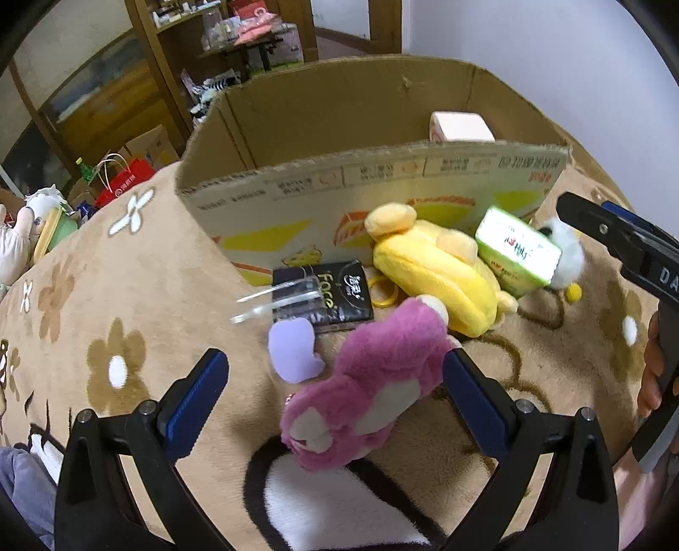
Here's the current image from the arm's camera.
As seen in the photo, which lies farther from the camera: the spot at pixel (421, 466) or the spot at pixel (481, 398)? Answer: spot at pixel (421, 466)
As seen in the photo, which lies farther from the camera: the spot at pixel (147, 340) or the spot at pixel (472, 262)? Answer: spot at pixel (147, 340)
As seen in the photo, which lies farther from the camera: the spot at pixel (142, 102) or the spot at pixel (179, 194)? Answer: spot at pixel (142, 102)
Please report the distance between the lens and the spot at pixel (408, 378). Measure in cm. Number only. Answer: 11.6
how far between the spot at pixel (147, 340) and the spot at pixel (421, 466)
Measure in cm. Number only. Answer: 24.4
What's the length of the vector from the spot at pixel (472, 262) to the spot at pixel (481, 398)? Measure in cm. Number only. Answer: 6.4
